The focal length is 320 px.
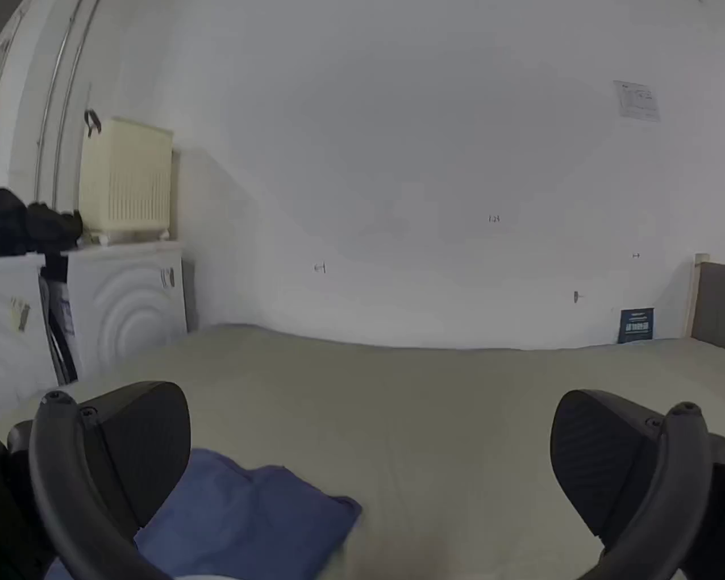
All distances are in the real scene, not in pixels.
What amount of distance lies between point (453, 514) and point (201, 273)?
53.16 inches

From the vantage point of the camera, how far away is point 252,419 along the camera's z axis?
656 millimetres

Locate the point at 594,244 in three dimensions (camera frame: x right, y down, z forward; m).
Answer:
(0.862, -0.139, 0.992)

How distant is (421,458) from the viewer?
1.813 ft

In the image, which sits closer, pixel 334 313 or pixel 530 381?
pixel 530 381

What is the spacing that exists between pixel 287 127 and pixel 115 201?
2.455 feet

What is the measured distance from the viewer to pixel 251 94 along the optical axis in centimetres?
115.2

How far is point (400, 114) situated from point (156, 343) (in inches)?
50.40

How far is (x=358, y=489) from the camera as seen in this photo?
0.475 meters

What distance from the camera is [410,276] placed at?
1158 mm

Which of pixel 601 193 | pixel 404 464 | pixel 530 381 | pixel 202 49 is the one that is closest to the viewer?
pixel 404 464

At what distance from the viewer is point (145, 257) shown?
3.358 ft

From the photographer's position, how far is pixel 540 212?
40.00 inches

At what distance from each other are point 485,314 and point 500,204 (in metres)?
0.400

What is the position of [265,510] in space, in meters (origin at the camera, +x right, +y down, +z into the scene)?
(-0.146, 0.340, 0.411)

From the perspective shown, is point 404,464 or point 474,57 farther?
point 474,57

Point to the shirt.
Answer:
(242,520)

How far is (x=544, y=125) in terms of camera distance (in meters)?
0.947
